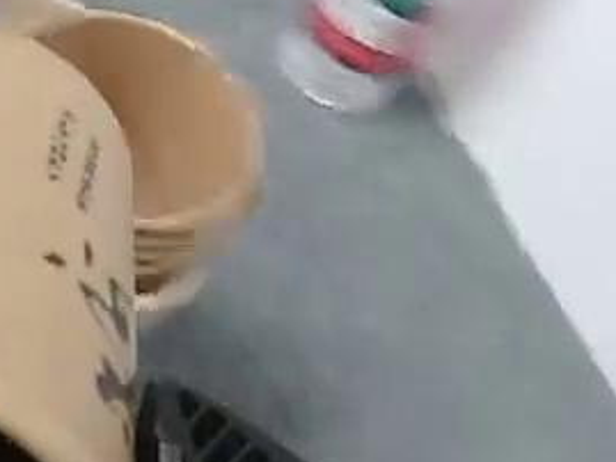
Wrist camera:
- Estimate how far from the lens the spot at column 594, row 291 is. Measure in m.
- 0.556 metres
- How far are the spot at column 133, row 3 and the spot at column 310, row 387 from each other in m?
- 0.227 metres
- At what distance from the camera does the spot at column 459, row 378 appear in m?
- 0.508 metres
